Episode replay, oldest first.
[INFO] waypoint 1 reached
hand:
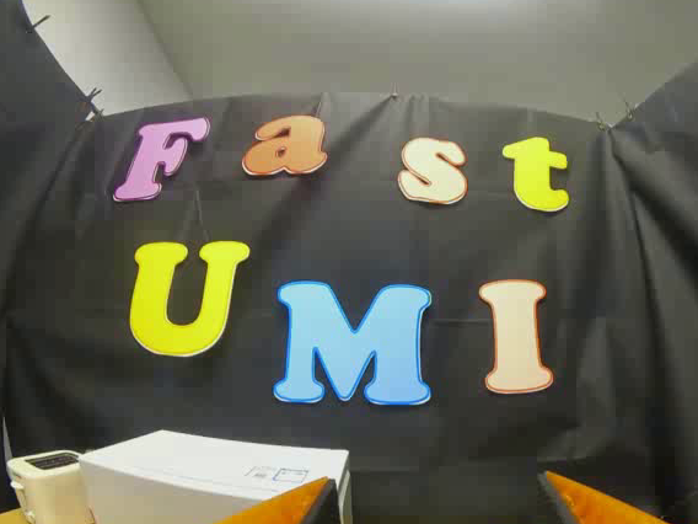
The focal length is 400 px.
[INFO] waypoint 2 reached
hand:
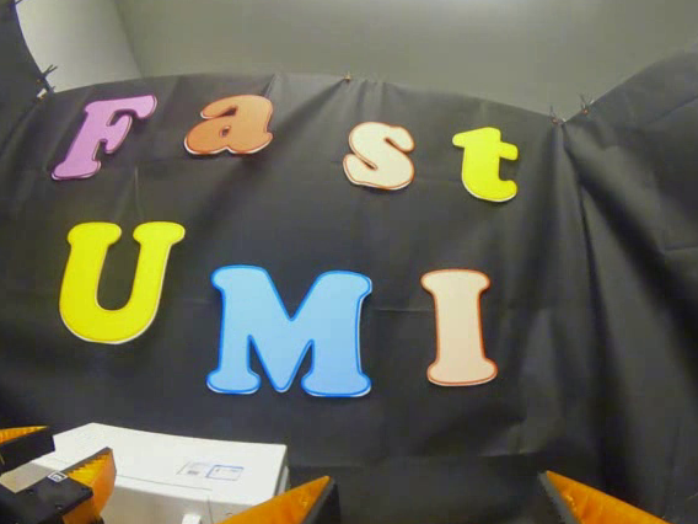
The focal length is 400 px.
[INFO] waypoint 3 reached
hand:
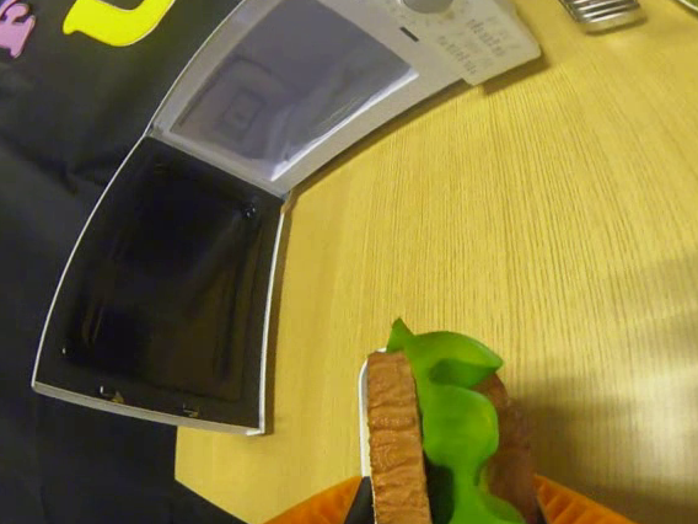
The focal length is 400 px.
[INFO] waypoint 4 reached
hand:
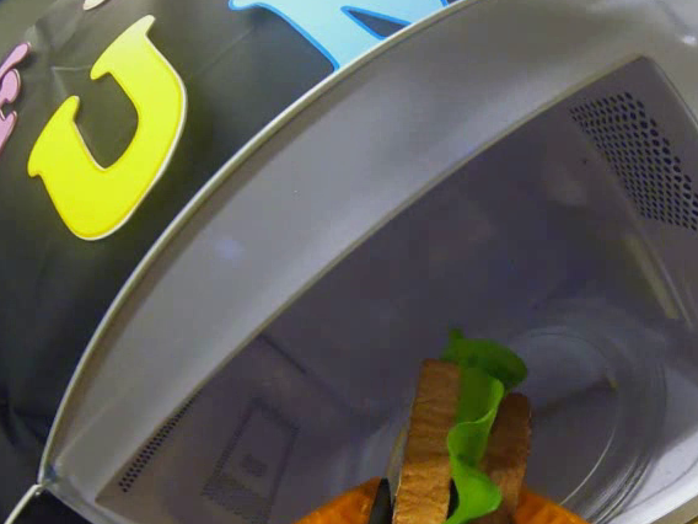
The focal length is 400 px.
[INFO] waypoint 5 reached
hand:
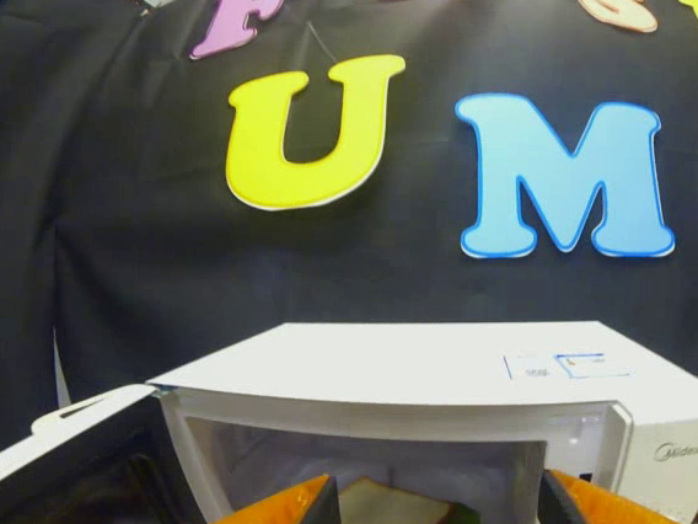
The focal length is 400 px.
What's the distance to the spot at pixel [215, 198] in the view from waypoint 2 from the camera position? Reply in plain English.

Around 91.0 cm.

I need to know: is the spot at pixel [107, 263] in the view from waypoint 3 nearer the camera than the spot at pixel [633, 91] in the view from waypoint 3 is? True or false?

false

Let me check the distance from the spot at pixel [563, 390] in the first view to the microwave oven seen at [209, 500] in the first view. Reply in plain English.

Around 77.4 cm, point to point.

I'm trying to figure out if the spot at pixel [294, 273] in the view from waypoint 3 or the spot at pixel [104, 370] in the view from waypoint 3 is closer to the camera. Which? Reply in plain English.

The spot at pixel [104, 370] in the view from waypoint 3, by the look of it.

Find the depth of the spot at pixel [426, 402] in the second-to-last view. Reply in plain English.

11.4 cm or so.

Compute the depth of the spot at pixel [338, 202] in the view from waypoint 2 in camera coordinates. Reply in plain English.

It's roughly 94.0 cm from the lens.

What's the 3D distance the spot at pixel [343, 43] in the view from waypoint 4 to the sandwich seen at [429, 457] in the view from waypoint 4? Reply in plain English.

~45.9 cm

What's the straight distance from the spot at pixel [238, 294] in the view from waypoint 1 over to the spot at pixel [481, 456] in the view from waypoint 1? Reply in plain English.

69.3 cm

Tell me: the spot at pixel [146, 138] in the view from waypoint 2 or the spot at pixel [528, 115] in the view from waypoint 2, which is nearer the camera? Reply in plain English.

That's the spot at pixel [146, 138] in the view from waypoint 2.

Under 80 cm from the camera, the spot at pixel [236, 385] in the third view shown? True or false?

true

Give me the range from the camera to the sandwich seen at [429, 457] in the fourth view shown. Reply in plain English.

I'd say 10.2 cm.

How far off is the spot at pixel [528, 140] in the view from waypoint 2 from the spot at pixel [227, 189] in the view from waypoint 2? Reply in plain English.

They're about 89.2 cm apart.

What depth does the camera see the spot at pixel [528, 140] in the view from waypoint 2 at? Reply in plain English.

Close to 109.7 cm.

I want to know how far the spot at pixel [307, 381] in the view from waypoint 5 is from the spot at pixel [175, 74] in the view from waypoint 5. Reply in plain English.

Roughly 85.5 cm.

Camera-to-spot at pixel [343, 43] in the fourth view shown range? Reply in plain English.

Estimated at 39.4 cm.

